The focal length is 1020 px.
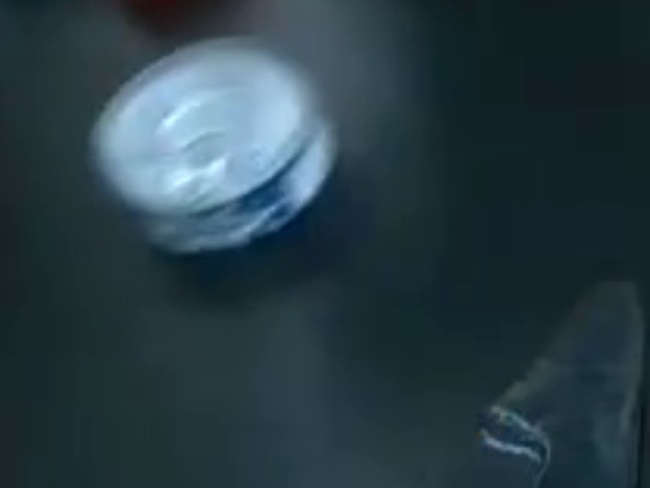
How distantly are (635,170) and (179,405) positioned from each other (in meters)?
0.195

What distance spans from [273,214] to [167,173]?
0.042 metres

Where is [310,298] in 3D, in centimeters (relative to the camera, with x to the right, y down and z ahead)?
(-0.4, 2.0, 40.6)

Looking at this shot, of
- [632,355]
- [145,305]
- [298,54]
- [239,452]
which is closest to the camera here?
[632,355]

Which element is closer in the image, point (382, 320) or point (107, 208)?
point (382, 320)

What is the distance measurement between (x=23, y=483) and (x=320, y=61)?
210mm

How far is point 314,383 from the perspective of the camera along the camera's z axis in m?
0.385

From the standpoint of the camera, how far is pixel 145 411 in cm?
39.7

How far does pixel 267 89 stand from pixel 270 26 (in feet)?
0.260

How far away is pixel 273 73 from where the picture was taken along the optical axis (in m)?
0.431

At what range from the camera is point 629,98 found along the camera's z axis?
422mm

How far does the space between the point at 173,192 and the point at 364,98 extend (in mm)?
96

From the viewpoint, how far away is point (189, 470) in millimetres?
380

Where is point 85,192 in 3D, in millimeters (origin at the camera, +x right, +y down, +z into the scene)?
(-97, -23, 464)

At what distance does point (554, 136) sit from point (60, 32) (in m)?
0.249

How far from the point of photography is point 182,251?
0.433m

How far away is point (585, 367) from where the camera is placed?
0.082 meters

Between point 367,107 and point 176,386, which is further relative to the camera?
point 367,107

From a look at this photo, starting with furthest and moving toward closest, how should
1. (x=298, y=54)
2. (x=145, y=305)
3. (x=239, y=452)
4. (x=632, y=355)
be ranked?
(x=298, y=54) → (x=145, y=305) → (x=239, y=452) → (x=632, y=355)

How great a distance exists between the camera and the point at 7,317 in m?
0.436

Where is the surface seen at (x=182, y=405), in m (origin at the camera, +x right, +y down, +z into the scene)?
(-0.048, 0.057, 0.394)

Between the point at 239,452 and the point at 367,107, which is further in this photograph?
the point at 367,107

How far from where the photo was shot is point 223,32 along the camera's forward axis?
0.500 meters
